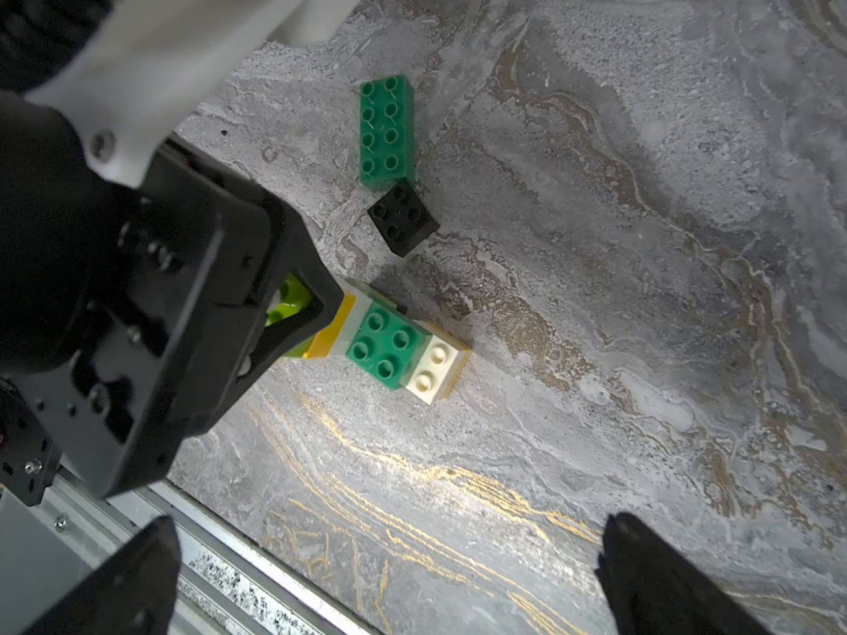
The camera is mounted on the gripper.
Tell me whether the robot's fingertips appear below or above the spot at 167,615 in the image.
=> In the image, the robot's fingertips are above the spot at 167,615.
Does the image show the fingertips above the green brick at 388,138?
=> No.
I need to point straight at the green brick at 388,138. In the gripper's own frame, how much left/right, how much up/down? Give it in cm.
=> It's 0.9 centimeters to the left and 4.6 centimeters up in the gripper's frame.
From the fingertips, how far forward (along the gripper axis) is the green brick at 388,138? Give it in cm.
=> The green brick at 388,138 is 22.7 centimeters ahead.
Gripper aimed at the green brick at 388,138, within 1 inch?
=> no
